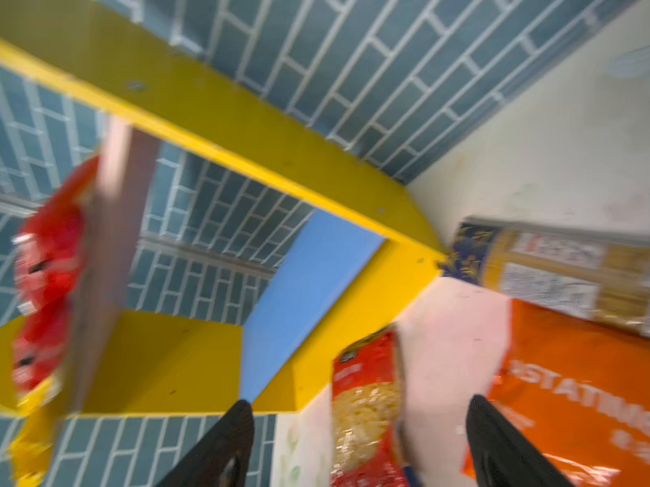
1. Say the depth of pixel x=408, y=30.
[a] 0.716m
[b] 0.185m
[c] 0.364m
c
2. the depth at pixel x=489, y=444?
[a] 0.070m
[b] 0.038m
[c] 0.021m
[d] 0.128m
a
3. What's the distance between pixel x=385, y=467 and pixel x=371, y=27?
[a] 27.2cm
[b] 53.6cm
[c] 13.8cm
b
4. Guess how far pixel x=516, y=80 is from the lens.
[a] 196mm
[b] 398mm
b
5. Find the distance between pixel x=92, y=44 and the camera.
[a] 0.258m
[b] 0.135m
a
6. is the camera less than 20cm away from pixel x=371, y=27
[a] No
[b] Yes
a
